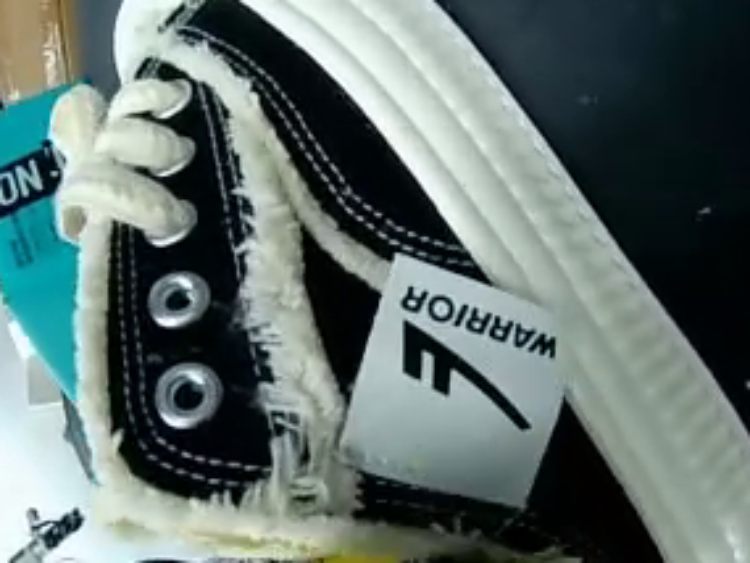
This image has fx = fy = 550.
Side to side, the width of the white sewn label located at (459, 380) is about 1.4 inches.
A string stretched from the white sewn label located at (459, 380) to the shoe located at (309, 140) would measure 2.2 inches.
